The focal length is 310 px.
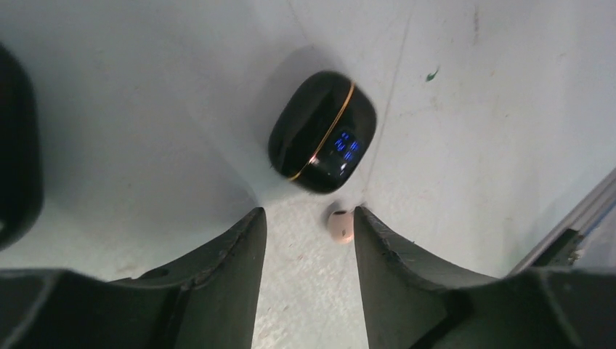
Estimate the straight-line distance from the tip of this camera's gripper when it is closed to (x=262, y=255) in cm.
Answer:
3.1

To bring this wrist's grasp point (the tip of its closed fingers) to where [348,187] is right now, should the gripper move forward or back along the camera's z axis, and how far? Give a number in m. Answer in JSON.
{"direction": "forward", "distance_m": 0.028}

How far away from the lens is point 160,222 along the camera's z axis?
0.13m

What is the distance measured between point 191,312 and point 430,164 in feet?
0.61

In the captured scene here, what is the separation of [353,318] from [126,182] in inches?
6.69

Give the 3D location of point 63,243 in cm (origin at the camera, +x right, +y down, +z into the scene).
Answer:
(-9.0, 2.5, 11.3)

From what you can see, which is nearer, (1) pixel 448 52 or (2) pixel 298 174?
(2) pixel 298 174

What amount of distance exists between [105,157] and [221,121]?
0.145 feet

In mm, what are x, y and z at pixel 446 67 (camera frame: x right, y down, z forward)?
(84, -66, 191)

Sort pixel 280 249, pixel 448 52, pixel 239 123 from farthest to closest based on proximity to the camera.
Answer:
pixel 448 52, pixel 280 249, pixel 239 123

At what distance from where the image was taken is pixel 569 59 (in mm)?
268

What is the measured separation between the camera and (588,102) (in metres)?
0.31

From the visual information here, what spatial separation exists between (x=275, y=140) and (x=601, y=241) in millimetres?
574

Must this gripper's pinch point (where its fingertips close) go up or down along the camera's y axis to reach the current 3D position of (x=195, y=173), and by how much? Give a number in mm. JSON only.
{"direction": "up", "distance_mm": 18}

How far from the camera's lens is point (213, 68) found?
12.2 cm

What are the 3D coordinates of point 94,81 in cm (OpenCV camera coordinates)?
(-7.3, -3.2, 10.4)

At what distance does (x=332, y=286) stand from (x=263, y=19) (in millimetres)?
153

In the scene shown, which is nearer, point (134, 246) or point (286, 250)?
point (134, 246)

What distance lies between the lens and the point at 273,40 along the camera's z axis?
0.13m

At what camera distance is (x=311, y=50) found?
0.464ft

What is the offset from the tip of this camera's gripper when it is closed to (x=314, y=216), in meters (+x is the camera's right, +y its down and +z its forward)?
(0.005, 0.005, 0.022)

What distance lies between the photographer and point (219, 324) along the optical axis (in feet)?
0.27

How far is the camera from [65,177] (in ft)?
0.35

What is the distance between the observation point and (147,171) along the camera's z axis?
4.77 inches

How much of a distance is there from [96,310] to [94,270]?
0.10 metres

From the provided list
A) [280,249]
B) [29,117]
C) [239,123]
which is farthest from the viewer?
[280,249]

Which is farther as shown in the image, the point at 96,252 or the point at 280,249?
the point at 280,249
